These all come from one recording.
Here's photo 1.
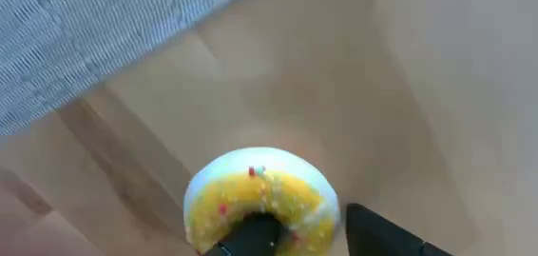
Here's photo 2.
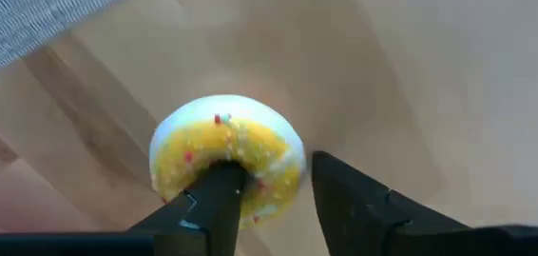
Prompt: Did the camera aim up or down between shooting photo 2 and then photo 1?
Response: up

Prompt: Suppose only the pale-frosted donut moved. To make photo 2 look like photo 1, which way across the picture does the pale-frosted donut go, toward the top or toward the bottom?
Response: toward the bottom

